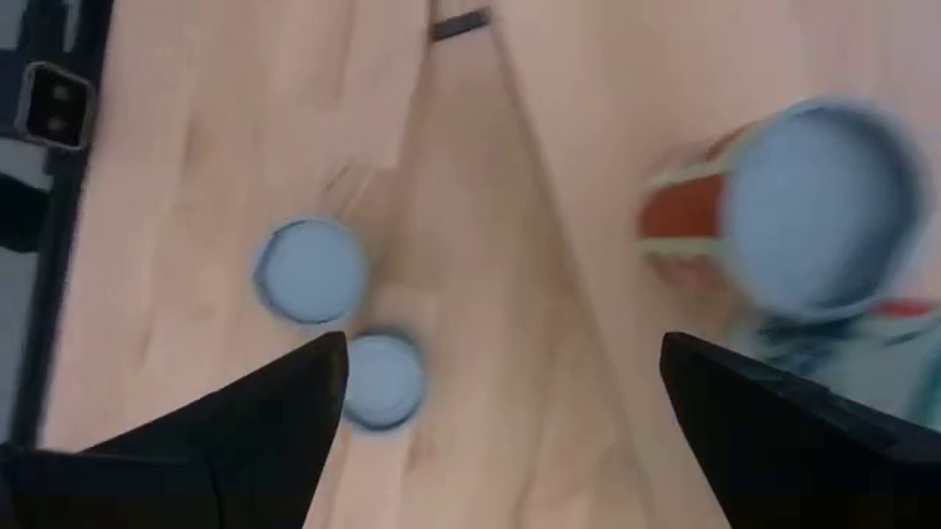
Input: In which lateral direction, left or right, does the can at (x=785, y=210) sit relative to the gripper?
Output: Right.
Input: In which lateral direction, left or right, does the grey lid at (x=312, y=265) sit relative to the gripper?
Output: Left.
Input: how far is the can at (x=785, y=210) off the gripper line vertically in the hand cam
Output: Up: 2.1 centimeters.
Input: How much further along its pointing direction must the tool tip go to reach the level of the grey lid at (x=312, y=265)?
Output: 16.0 centimeters.
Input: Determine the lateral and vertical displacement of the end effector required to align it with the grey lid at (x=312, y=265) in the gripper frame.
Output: Left: 10.0 centimeters, down: 3.9 centimeters.
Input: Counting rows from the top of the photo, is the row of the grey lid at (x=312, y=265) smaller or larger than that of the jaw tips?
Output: Smaller.
